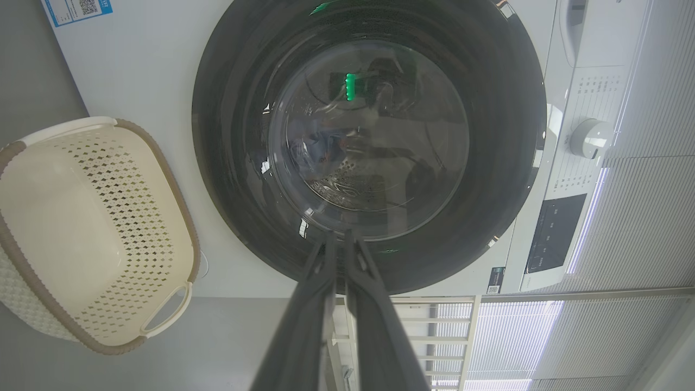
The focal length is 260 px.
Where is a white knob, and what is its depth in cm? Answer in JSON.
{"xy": [591, 138], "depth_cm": 40.6}
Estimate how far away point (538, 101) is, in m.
0.333
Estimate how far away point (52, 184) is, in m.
0.386
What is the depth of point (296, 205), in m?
0.490
